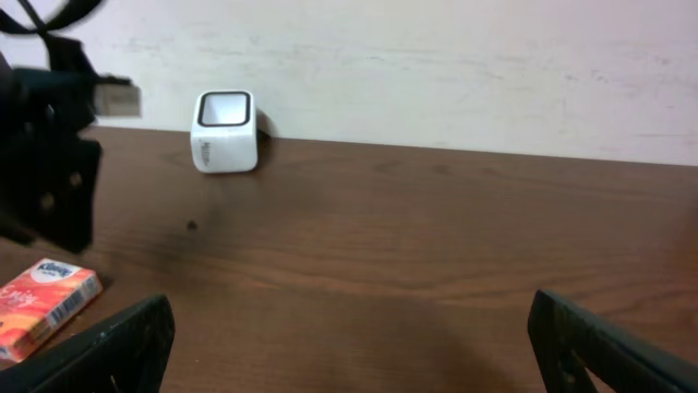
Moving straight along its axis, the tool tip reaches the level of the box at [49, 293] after 144 millimeters.
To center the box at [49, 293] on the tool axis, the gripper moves 232 millimeters left and 112 millimeters down.
